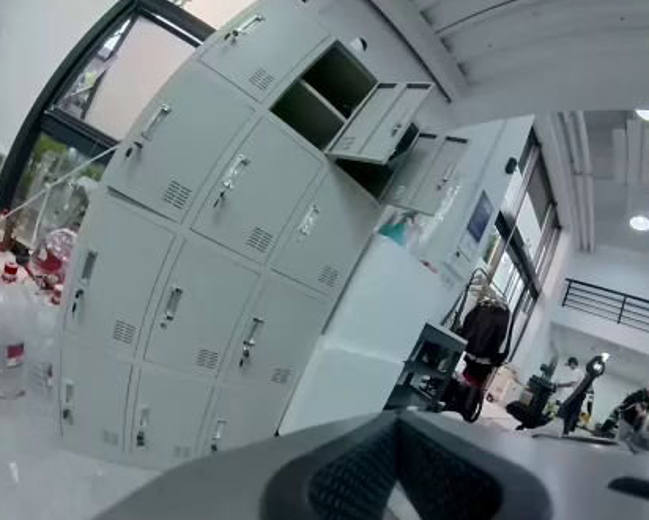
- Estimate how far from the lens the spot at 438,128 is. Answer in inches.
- 63.6in or so.
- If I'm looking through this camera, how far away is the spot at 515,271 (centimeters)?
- Depth: 303.8cm.
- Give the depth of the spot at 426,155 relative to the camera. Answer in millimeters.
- Estimated at 962mm.
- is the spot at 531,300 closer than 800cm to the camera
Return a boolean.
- True
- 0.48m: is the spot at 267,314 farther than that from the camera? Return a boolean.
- True
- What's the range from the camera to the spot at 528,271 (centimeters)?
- About 317.8cm from the camera.
